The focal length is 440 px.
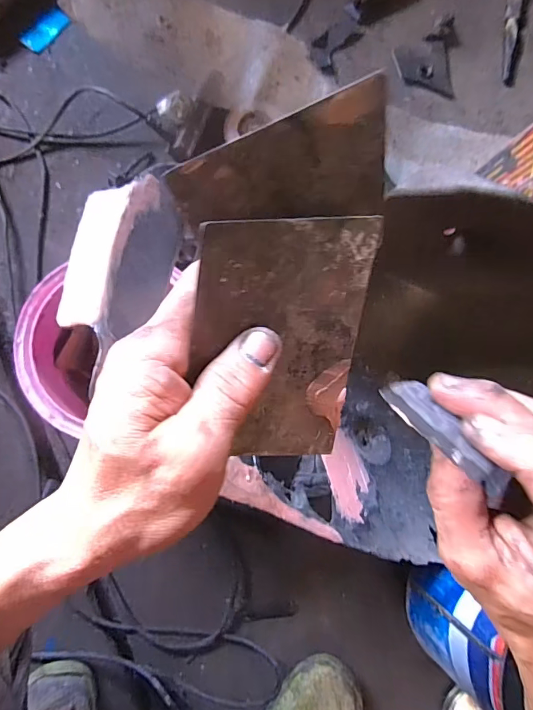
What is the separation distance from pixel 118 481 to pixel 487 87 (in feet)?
2.539

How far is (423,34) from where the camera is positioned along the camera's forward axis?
64.4cm

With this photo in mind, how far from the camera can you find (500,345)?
0.572 meters

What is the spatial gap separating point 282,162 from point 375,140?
0.196 ft

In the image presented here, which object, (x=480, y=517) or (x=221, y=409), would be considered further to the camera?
(x=480, y=517)

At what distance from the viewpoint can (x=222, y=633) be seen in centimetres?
52.3

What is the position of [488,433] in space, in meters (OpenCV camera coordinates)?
(0.086, 0.030, 0.174)

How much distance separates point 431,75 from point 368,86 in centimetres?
57.2

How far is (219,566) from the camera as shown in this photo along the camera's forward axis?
53.8 cm

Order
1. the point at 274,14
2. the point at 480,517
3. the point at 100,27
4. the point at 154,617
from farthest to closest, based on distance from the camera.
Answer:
the point at 274,14
the point at 154,617
the point at 100,27
the point at 480,517

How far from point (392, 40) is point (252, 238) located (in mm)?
657

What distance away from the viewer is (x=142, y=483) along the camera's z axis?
0.512ft

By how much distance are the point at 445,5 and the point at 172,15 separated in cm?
41.5

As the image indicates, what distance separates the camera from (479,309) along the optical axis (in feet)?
1.772

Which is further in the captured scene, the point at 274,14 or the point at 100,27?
the point at 274,14

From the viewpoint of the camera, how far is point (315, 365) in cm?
21.3

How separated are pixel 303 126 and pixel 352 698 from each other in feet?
1.917

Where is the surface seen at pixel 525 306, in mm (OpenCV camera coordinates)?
(323, -63, 558)

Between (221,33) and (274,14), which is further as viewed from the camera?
(274,14)

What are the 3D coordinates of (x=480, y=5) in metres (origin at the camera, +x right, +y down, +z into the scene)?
(0.327, -0.538, 0.669)

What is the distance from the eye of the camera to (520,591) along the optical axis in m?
0.186

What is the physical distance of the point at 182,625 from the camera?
524 mm

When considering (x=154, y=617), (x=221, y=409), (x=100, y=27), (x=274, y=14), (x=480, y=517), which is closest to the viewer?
(x=221, y=409)
